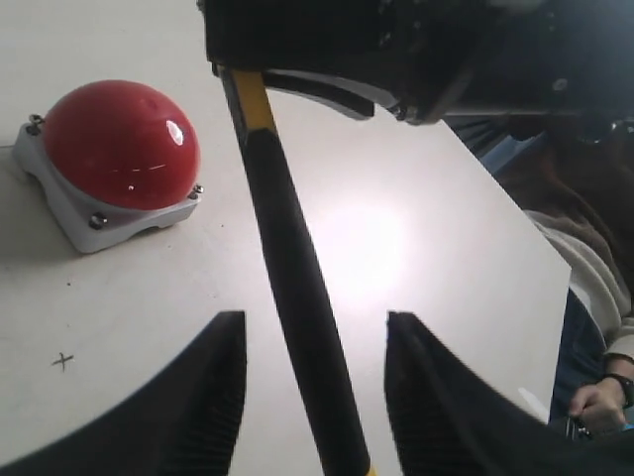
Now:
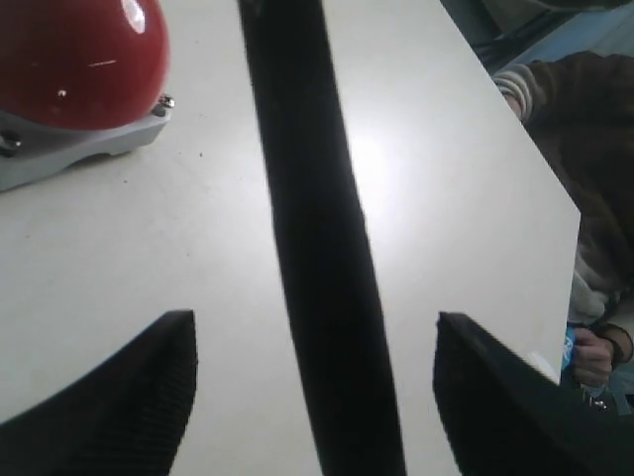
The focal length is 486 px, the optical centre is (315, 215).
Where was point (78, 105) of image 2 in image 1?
[140, 194]
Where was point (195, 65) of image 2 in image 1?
[217, 162]
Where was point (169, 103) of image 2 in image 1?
[200, 190]
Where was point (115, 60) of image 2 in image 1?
[165, 164]
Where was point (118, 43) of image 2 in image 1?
[166, 153]
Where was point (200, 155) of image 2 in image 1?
[222, 226]
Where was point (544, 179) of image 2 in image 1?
[533, 237]
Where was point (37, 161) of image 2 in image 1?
[114, 232]
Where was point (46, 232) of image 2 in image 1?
[117, 281]
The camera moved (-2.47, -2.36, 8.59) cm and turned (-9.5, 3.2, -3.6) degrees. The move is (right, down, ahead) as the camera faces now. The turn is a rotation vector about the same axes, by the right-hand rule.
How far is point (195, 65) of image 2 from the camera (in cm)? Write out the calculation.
Same point in image 1: (217, 162)
Lens distortion: small
Without the rotation = (217, 162) rotated by (9.5, -3.2, 3.6) degrees = (191, 70)
Disparity in y = 70 − 65 = 5 px, too small to triangulate
Estimated depth ≈ 30.2 cm
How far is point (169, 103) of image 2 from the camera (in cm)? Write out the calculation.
Same point in image 1: (200, 190)
Lens distortion: small
Without the rotation = (200, 190) rotated by (9.5, -3.2, 3.6) degrees = (172, 98)
Disparity in y = 98 − 103 = -5 px, too small to triangulate
Estimated depth ≈ 22.8 cm
